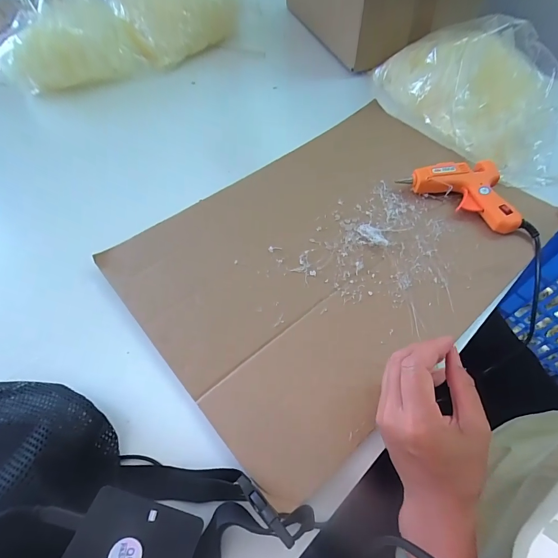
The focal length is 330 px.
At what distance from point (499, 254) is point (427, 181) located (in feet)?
0.429

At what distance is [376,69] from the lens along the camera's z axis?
615 millimetres

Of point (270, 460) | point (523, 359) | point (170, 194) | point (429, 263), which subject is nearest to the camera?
point (270, 460)

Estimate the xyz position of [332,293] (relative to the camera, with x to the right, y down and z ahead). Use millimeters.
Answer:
(61, 18, 370)

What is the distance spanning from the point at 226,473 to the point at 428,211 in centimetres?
38.8

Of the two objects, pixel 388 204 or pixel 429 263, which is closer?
pixel 429 263

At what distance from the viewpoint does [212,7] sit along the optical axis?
751mm

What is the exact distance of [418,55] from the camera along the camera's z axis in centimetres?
55.8

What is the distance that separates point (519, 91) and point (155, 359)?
2.256 ft

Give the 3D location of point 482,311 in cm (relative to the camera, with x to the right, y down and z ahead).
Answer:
(22.5, 3.7, 35.1)

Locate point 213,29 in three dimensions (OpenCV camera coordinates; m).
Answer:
(-0.154, -0.586, 0.832)

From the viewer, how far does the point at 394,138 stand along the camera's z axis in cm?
52.7

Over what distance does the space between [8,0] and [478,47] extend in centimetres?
84.7

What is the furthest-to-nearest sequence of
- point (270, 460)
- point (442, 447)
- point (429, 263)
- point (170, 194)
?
point (170, 194), point (429, 263), point (270, 460), point (442, 447)

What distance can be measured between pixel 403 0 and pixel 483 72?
9.65 inches

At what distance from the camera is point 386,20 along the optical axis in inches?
25.59

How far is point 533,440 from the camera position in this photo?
36.7 centimetres

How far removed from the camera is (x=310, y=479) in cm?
26.7

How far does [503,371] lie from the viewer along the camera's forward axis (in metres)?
0.670

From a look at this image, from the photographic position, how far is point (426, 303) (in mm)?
357

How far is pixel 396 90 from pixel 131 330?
0.568 m

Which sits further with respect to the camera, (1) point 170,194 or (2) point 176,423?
(1) point 170,194
